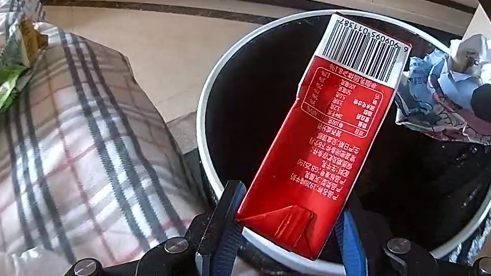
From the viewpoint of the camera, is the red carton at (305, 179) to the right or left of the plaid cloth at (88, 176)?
Right

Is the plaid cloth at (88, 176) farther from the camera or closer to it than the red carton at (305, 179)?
Farther

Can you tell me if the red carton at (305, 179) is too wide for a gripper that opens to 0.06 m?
No

